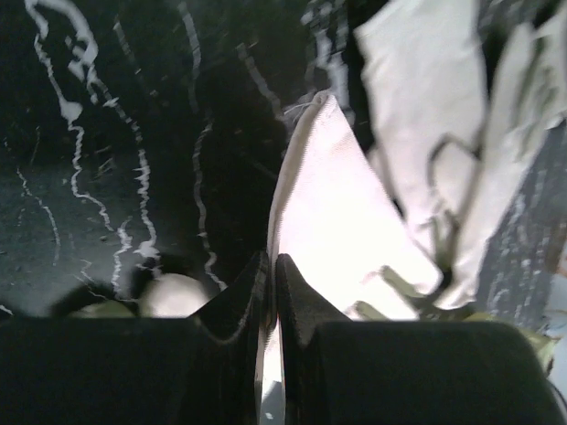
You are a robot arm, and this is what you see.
**From this vantage point, how far off is the surface at (229, 278)?**
about 0.206 m

**From this vantage point, how far off is the surface at (15, 207)?**
about 0.132 m

**From this vantage point, how far off is the surface at (148, 24)?**
about 0.142 m

**From this vantage point, how far off is the surface at (485, 66)?**
about 0.302 m

